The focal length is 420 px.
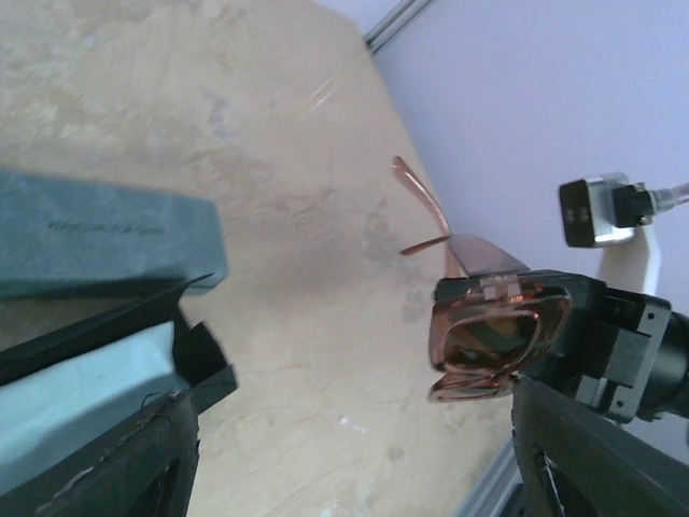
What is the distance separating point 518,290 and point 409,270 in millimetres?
399

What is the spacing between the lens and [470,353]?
0.540 ft

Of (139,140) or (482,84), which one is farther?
(482,84)

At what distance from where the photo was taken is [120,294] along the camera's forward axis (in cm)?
27.3

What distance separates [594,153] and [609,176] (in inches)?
17.61

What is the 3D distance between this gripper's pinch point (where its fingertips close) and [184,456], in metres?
0.038

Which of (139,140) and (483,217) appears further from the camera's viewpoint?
(483,217)

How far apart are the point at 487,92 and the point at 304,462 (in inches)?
24.65

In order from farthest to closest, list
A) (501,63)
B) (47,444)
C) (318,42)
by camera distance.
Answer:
1. (501,63)
2. (318,42)
3. (47,444)

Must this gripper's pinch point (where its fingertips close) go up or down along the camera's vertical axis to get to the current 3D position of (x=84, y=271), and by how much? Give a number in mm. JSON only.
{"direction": "up", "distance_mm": 27}

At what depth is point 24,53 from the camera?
300 millimetres

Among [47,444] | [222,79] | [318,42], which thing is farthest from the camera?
[318,42]

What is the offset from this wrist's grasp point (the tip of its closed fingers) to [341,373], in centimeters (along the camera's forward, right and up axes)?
(29.9, -0.5, -7.2)

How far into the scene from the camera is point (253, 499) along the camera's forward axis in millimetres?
291

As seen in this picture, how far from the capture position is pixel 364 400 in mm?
401

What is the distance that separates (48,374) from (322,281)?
247mm

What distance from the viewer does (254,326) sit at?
347 mm

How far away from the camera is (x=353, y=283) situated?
458mm

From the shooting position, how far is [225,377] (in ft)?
0.906

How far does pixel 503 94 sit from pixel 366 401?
0.541 m

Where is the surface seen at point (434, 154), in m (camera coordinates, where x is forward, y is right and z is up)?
(0.761, 0.160, 0.191)

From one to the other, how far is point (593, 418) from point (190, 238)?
0.902ft

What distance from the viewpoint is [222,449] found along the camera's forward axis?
29.0cm

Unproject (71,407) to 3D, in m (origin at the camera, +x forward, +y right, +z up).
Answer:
(0.233, -0.154, -0.083)

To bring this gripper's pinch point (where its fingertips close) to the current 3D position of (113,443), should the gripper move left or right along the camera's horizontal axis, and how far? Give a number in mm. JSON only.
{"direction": "left", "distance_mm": 39}

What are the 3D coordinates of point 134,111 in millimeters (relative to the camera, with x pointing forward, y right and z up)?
(345, -176, 123)

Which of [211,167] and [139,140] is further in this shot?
[211,167]
